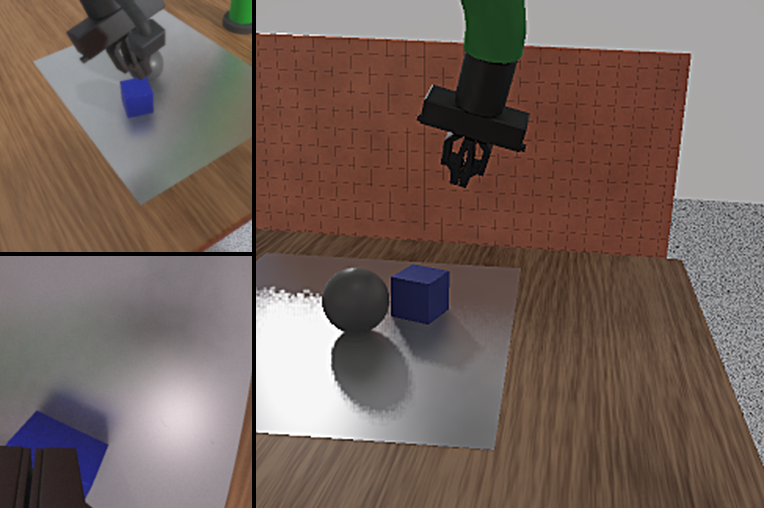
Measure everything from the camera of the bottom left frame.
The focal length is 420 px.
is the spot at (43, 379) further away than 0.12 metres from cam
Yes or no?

Yes

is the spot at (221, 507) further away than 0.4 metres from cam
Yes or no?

No

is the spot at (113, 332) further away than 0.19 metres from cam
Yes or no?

Yes

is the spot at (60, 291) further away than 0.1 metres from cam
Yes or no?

Yes

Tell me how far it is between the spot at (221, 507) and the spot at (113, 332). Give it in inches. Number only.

5.2

